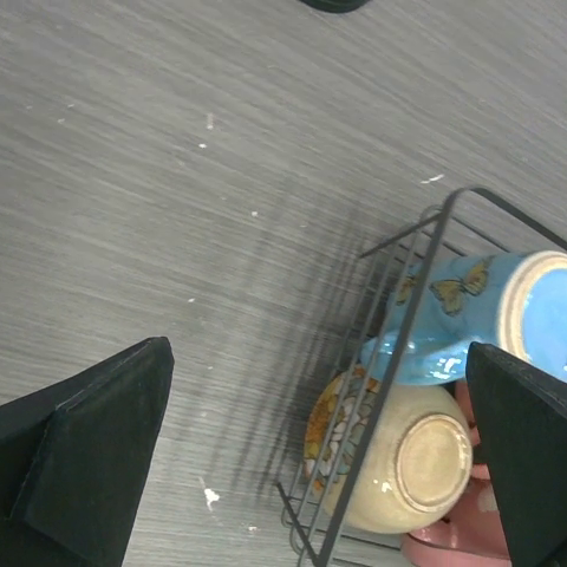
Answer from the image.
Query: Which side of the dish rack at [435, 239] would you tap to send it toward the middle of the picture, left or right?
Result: Right.
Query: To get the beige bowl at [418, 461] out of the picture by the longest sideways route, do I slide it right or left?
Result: Left.
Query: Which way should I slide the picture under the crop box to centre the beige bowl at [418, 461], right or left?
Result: Left.
